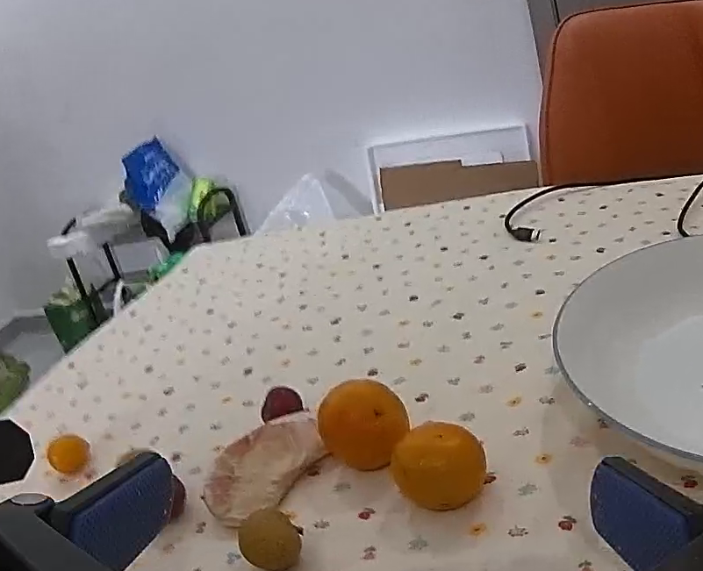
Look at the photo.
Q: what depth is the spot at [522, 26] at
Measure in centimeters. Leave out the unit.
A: 163
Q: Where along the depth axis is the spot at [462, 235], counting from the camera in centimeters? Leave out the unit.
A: 55
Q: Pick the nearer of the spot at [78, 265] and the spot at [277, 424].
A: spot at [277, 424]
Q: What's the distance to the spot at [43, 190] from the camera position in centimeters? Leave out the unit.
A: 237
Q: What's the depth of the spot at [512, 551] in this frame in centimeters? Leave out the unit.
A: 24
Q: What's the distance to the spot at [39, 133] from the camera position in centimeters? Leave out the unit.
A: 225
